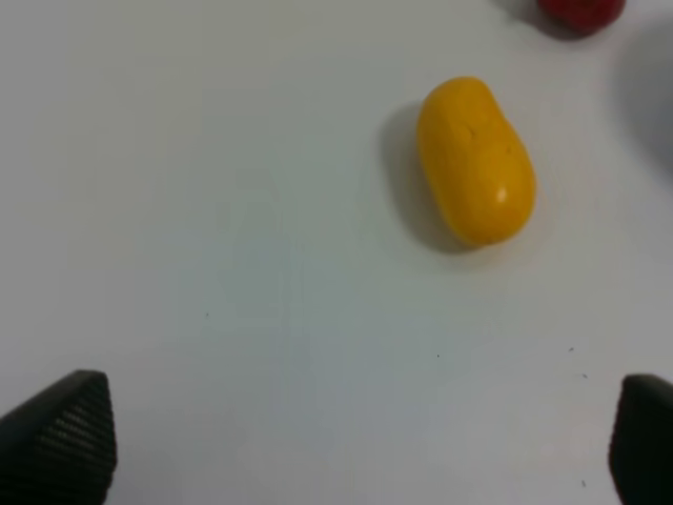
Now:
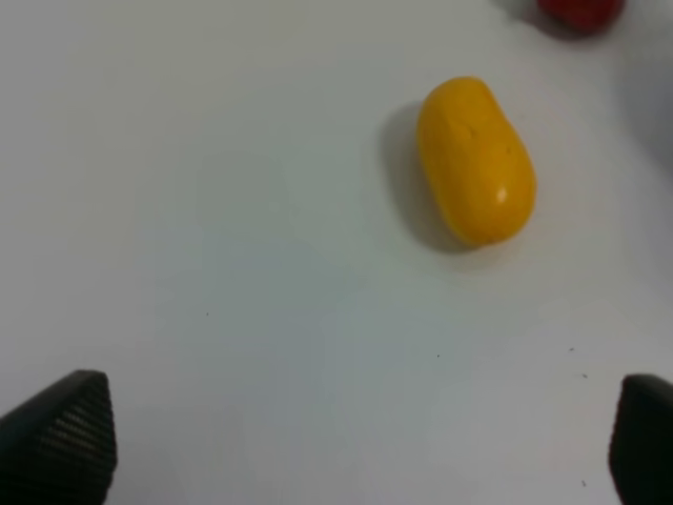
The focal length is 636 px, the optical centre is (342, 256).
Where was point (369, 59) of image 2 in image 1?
[368, 59]
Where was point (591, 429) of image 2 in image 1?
[591, 430]
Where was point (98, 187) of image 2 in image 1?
[97, 188]
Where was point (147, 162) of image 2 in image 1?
[146, 162]
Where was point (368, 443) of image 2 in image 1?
[368, 444]
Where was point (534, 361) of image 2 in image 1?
[534, 361]
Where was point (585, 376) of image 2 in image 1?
[585, 376]
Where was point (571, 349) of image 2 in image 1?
[571, 350]
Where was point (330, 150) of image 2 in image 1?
[330, 151]
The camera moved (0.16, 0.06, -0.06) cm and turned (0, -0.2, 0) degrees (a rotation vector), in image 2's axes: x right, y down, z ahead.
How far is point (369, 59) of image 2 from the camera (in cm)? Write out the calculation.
Match in image 1: (368, 59)
Lens distortion: small
With the camera's turn undone = (368, 59) rotated by (0, 0.2, 0) degrees = (370, 59)
Parallax in x = 370 - 369 = 1 px, too small to triangulate
Depth by eye ≈ 47.0 cm
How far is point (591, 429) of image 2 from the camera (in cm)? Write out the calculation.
Match in image 1: (591, 430)
Lens distortion: small
With the camera's turn undone = (591, 430) rotated by (0, 0.2, 0) degrees = (594, 430)
Parallax in x = 594 - 591 = 3 px, too small to triangulate
Depth by eye ≈ 34.4 cm
